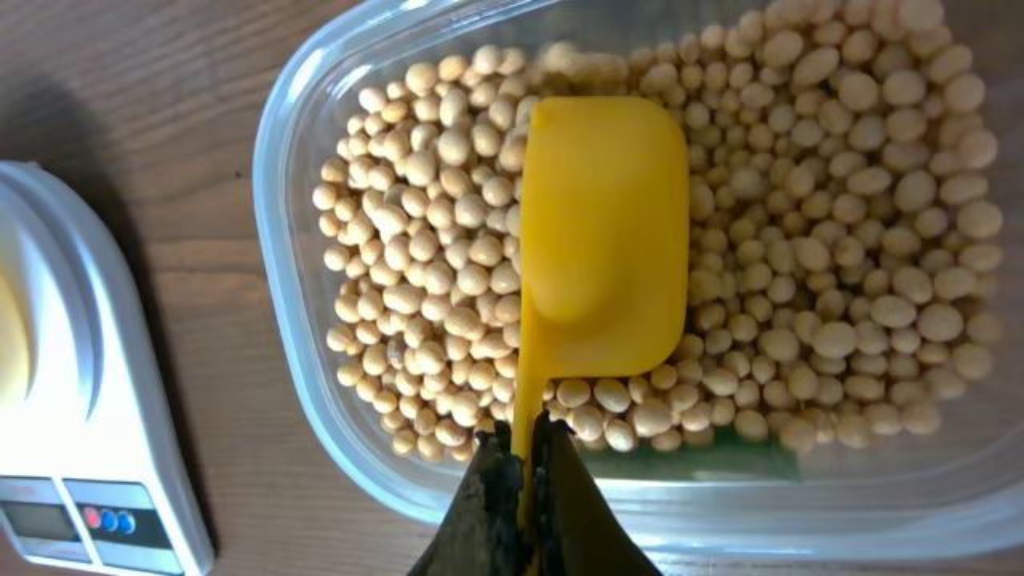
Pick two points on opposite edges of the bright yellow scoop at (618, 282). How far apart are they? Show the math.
Real span ≈ 3.2 cm
Endpoints: (522, 278), (685, 285)
Span in the image = √((685 - 522)² + (285 - 278)²) = 163 px
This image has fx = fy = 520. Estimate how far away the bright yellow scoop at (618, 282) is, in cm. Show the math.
Depth = focal length × real span / span in the image = 520 × 3.2 / 163 = 10.2 cm
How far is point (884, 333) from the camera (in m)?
0.104
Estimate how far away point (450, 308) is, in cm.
12.9
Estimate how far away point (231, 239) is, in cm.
22.6
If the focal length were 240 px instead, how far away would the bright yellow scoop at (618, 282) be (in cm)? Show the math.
Depth = focal length × real span / span in the image = 240 × 3.2 / 163 = 4.7 cm
